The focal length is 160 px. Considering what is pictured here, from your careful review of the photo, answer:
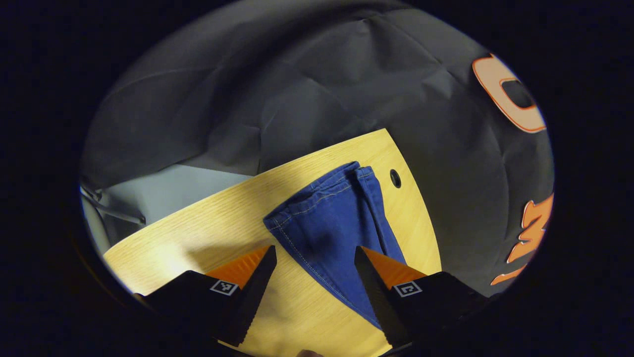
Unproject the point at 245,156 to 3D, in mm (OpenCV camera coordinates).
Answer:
(-385, -163, 780)

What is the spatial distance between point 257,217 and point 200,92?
18.30 inches

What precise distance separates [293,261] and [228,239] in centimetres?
8.5

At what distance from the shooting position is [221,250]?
132 mm

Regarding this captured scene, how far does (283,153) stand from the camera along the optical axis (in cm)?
72.1

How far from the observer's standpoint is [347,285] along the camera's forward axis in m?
0.20

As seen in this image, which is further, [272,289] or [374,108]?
[374,108]

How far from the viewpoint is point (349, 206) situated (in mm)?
262

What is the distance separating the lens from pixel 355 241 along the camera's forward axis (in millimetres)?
243

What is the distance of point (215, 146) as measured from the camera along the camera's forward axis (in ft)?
2.16

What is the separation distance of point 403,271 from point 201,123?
2.336ft

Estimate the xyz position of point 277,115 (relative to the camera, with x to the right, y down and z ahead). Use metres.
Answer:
(-0.155, -0.298, 0.550)

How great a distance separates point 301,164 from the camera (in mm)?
237

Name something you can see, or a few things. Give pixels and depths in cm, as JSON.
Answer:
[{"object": "bench", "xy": [197, 233], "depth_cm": 12.3}]

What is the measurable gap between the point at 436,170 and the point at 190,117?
847 mm

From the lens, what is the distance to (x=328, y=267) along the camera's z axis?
0.645 ft

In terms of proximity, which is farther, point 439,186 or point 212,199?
point 439,186

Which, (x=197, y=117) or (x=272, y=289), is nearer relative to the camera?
(x=272, y=289)
